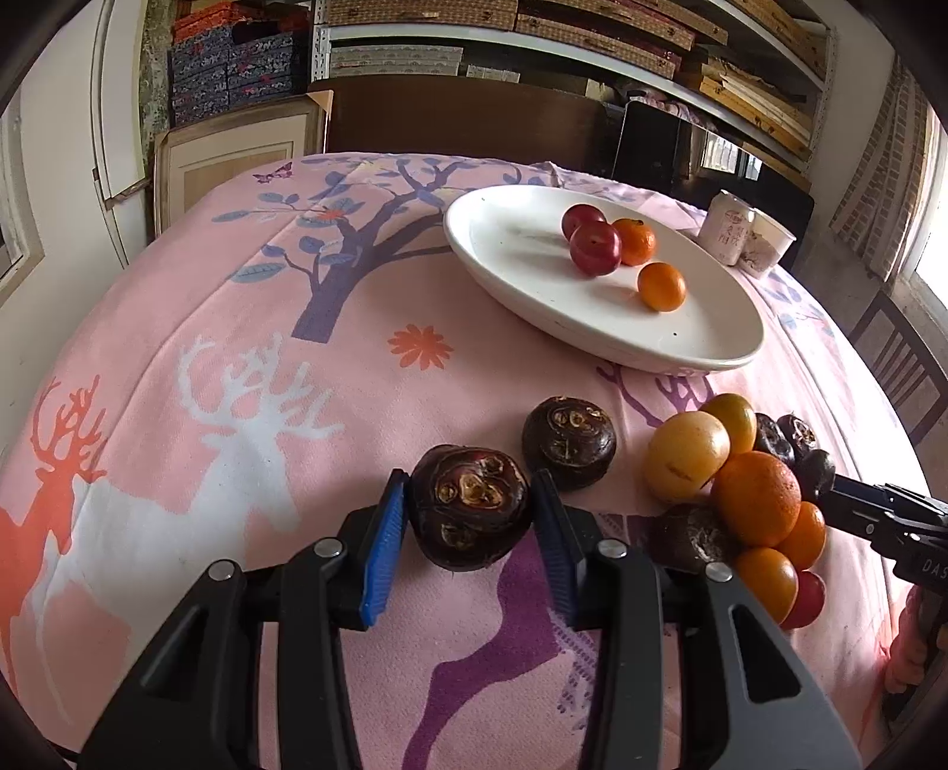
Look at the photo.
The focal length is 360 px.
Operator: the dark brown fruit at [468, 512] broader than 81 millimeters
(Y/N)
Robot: N
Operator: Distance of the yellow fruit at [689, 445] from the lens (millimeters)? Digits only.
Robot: 124
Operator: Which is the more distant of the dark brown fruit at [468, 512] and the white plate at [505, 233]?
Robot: white plate
